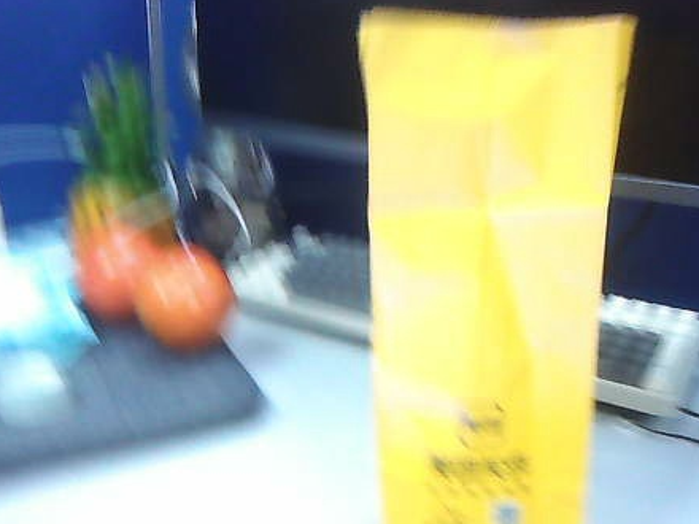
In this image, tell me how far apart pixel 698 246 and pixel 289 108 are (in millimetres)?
398

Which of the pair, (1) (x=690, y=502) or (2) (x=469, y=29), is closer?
(2) (x=469, y=29)

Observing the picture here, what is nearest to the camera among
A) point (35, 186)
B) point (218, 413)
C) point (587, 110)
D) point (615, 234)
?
point (587, 110)

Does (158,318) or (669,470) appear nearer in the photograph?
(669,470)

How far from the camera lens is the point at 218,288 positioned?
58.4 centimetres

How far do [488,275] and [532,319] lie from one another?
0.027 m

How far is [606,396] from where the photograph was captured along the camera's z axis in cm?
54.4

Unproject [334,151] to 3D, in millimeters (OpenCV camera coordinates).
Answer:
(-14, -102, 675)

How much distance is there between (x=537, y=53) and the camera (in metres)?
0.273

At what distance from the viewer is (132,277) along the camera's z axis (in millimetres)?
634

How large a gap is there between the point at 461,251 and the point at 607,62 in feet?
0.295

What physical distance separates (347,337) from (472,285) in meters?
0.411

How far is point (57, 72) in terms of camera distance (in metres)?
0.866

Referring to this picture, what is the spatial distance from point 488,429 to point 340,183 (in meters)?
0.532

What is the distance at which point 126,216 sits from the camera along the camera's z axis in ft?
2.383

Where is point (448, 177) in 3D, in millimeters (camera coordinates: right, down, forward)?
(39, -34, 285)

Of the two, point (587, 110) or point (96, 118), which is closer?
point (587, 110)

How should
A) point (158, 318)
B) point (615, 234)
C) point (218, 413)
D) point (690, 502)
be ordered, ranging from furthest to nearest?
1. point (615, 234)
2. point (158, 318)
3. point (218, 413)
4. point (690, 502)

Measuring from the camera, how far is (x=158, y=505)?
44.6 cm

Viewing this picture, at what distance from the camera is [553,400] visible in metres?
0.302

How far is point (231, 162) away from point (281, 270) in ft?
0.423

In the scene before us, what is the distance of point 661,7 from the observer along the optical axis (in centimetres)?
50.3

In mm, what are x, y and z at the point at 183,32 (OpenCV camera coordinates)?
(-210, -292, 958)
